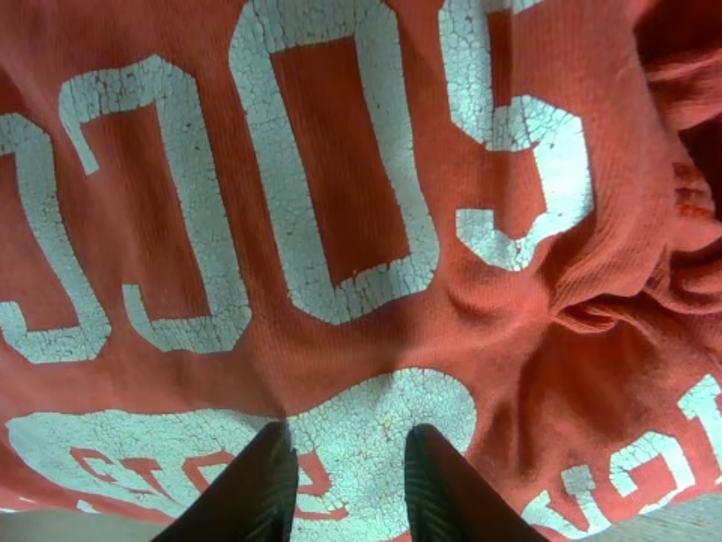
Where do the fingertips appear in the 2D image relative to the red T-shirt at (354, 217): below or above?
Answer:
Below.
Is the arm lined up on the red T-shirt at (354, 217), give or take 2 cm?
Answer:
No.
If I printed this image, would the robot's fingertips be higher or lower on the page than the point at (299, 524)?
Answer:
Higher.
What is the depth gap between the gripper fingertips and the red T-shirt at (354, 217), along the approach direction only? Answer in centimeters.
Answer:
0.7 cm.
